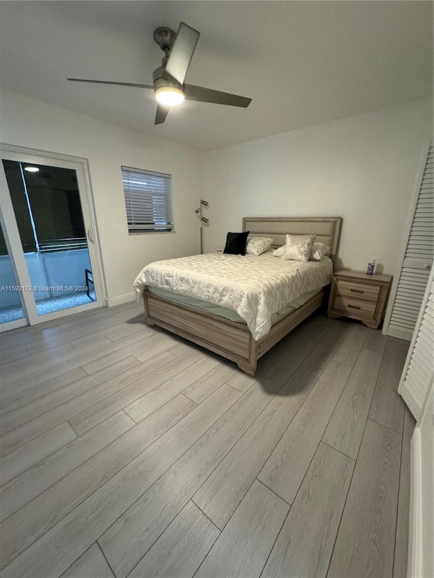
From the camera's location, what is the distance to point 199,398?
1688 mm

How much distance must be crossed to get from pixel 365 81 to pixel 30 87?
318cm

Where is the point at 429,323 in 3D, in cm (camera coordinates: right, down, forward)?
(133, 22, 143)

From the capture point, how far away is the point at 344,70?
1939 millimetres

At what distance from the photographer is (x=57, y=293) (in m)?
3.25

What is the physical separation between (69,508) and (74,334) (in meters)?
1.92

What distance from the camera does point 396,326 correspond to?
2500mm

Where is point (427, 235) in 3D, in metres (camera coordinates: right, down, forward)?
(1.98, -0.50, 2.14)

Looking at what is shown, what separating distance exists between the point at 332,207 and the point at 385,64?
149 centimetres

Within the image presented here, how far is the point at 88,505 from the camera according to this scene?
1.07 m

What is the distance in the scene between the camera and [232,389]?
1.79 meters

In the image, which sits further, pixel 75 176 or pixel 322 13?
pixel 75 176

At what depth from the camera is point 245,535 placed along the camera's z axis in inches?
38.1

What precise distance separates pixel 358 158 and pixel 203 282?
8.41 ft

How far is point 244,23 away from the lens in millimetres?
1499

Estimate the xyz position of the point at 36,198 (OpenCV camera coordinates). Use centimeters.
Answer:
(-218, -109, 275)

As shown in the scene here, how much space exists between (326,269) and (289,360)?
4.65 ft

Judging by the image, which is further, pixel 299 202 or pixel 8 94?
pixel 299 202

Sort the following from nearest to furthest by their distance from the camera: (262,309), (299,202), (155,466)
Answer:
1. (155,466)
2. (262,309)
3. (299,202)

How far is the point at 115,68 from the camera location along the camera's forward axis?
6.41 feet

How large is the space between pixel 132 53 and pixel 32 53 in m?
0.77

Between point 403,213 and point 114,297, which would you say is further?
point 114,297

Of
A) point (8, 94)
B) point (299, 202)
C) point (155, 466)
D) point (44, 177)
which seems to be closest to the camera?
point (155, 466)
